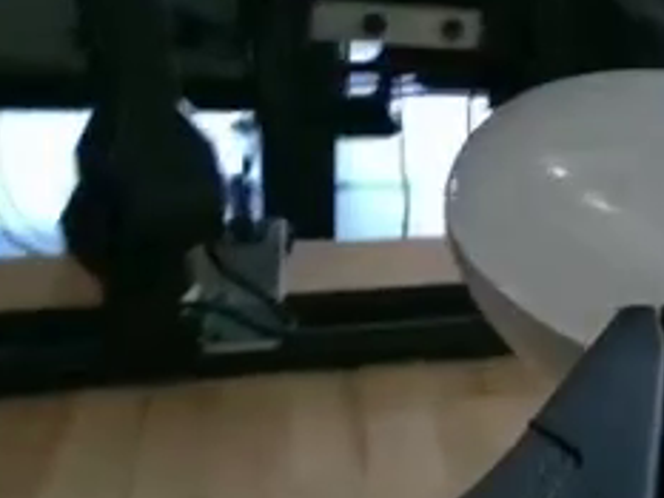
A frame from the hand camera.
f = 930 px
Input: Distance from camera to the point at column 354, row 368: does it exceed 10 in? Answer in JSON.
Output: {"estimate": true}
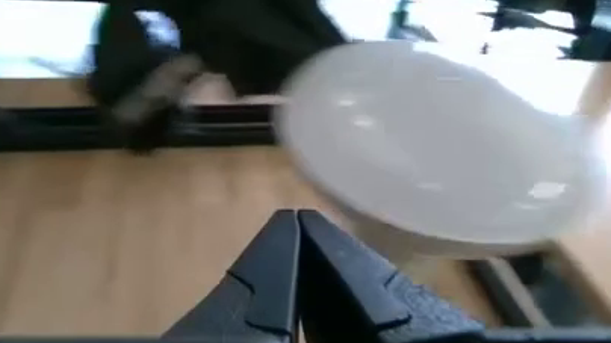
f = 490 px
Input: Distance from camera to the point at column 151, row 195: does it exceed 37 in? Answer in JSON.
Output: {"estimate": false}
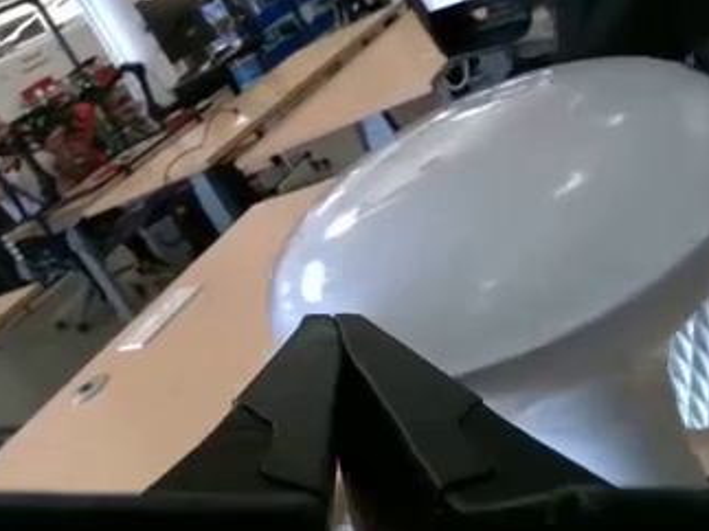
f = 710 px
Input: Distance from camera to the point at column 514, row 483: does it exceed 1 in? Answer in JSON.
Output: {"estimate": true}
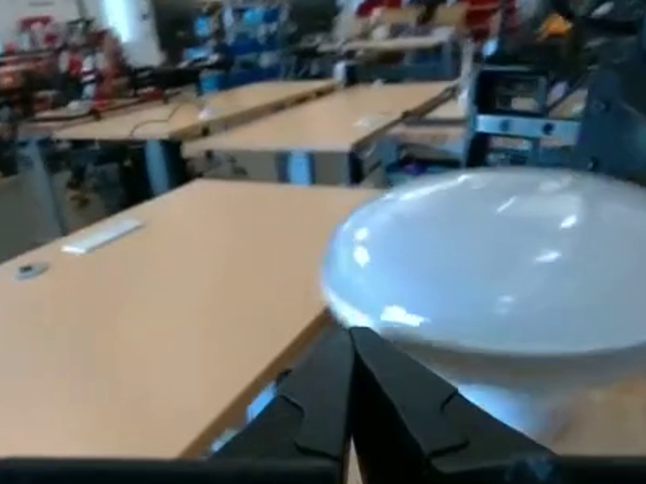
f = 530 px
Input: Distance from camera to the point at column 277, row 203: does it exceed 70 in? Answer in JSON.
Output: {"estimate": false}
